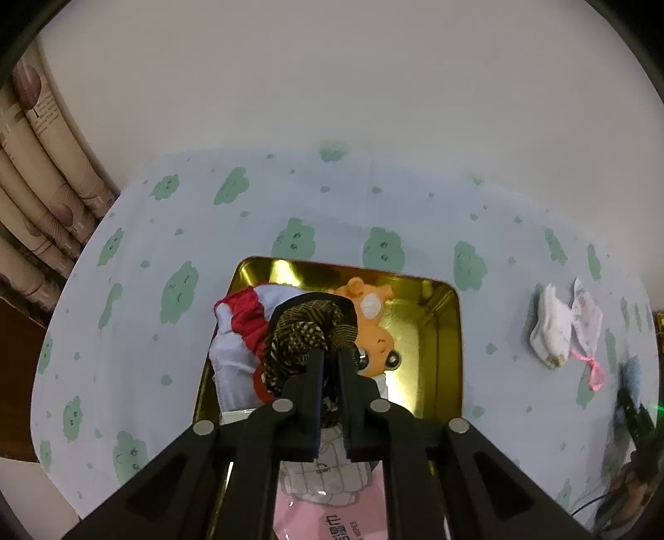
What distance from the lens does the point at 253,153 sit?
0.329 metres

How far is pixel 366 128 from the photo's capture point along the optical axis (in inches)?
11.28

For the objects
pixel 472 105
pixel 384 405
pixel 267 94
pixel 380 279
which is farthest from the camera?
pixel 267 94

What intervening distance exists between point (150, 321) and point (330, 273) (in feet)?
0.636

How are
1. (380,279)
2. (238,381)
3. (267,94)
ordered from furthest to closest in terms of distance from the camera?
(267,94) → (380,279) → (238,381)

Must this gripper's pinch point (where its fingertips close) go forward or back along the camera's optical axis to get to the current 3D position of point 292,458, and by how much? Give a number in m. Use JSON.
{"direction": "back", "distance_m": 0.067}

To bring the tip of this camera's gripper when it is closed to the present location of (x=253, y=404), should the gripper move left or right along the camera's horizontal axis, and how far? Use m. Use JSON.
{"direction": "left", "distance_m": 0.045}

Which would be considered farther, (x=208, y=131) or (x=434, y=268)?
(x=208, y=131)

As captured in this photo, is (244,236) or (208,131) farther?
(208,131)

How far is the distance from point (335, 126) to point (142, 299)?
1.046 ft

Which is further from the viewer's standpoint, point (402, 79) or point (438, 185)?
point (438, 185)

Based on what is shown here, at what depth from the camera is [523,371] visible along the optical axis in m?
0.189

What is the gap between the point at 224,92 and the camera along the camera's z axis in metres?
0.256

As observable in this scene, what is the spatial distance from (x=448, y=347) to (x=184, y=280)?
257 mm

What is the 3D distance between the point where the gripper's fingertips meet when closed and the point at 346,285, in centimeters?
7.4

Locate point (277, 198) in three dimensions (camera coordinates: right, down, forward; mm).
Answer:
(-61, -102, 286)

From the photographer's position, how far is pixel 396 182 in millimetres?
295

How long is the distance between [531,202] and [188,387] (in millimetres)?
503

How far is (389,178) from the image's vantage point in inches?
11.78

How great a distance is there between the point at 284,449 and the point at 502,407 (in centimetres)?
21.7

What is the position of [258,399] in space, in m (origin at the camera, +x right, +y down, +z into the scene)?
(-0.042, 0.069, 0.138)

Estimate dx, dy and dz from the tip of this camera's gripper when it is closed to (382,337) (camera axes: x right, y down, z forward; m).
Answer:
(0.037, 0.001, 0.040)

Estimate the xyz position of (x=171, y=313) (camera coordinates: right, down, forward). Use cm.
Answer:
(-15.9, 2.9, 22.1)

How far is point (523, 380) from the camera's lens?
0.605ft

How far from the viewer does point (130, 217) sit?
0.287 m

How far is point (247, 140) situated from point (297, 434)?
1.279 ft

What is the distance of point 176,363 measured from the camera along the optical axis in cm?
19.9
